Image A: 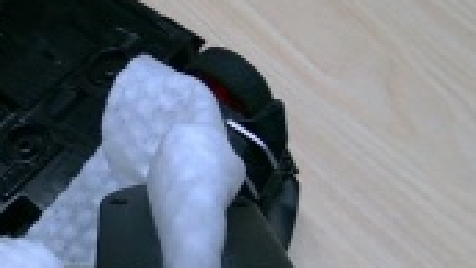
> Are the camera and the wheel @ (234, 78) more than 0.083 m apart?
yes
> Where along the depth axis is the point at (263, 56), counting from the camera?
The point at (263, 56) sits about 0.207 m away.
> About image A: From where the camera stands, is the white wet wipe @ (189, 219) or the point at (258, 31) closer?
The white wet wipe @ (189, 219) sits closer.
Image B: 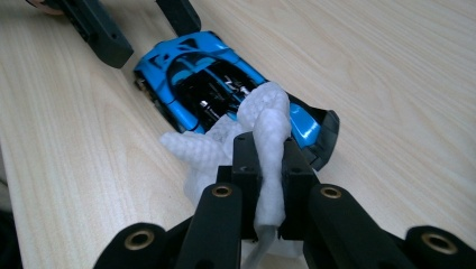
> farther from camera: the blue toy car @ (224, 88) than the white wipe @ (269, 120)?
yes
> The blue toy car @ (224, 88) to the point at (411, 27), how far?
~0.206 m
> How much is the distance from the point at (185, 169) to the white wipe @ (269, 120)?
About 0.079 m, straight-line.
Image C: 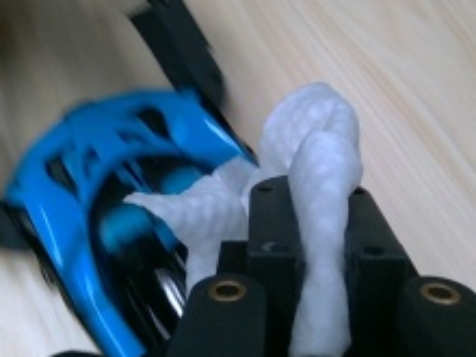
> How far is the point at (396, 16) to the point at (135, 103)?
roughly 0.122 m
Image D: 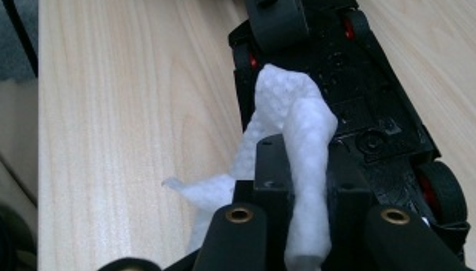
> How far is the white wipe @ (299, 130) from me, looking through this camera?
That's 0.087 m.
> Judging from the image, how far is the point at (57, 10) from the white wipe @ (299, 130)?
approx 0.188 m
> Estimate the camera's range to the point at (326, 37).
The depth is 0.150 m.
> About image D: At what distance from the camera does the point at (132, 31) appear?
0.202 m, roughly.
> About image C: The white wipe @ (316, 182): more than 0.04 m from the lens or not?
yes
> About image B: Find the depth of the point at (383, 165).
Approximately 0.153 m.
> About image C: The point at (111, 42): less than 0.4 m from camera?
yes
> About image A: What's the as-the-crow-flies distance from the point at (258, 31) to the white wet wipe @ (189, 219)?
roughly 0.140 m
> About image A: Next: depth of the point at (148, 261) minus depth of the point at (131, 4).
About -0.079 m.
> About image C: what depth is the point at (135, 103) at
It's 0.149 m away.
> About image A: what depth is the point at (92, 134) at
0.135 m.
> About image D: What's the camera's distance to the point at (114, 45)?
Close to 0.194 m.
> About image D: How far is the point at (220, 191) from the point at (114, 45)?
Somewhere around 0.125 m.
